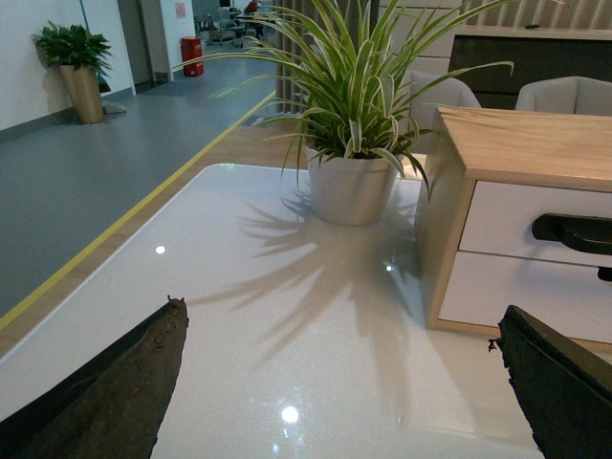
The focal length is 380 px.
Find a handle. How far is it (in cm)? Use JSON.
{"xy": [574, 232], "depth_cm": 35.1}
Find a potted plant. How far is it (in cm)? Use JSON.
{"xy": [353, 181], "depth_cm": 62.2}
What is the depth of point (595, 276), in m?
0.39
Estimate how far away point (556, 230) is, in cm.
36.8
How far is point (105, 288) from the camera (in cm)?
52.9
